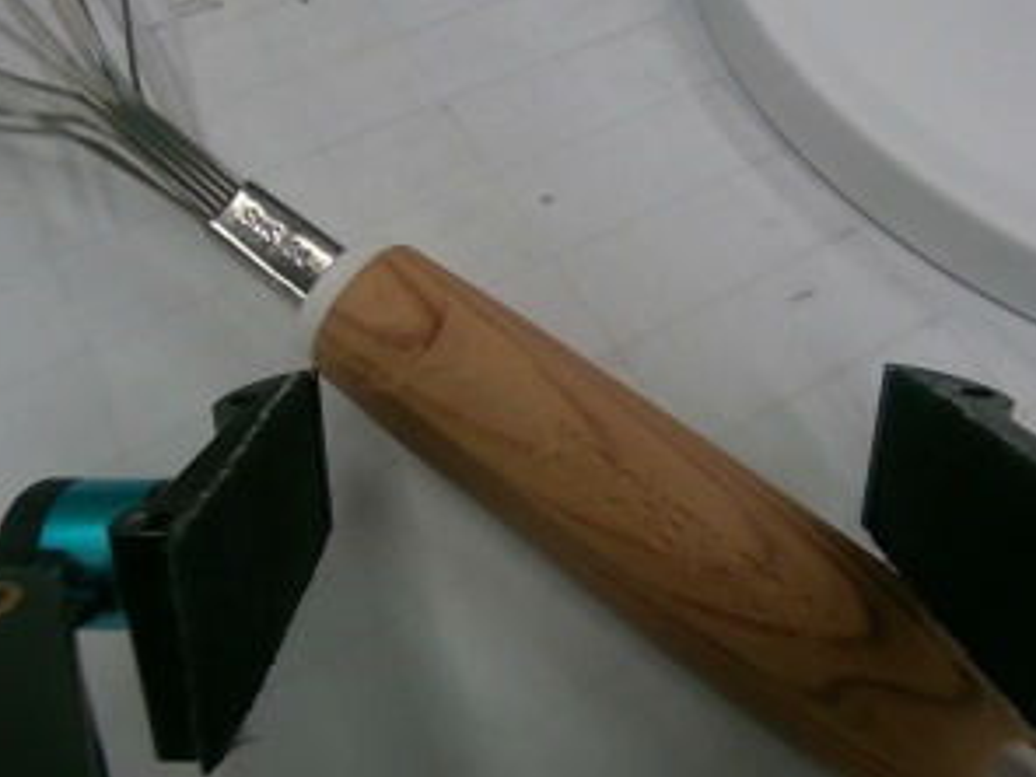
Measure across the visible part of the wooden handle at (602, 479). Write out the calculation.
True size: about 8.5 cm
Edge pixels: (347, 290), (988, 765)
Size in the image = sqrt((988 - 347)^2 + (765 - 290)^2) = 798 px
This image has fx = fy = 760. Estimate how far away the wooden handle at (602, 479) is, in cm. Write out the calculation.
Depth = focal length * true size / size in the image = 760 * 8.5 / 798 = 8.1 cm
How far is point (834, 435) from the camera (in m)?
0.110
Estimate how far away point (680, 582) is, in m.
0.084
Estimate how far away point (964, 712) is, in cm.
7.1
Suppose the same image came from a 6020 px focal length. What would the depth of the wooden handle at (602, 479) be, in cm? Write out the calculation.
Depth = focal length * true size / size in the image = 6020 * 8.5 / 798 = 64.1 cm
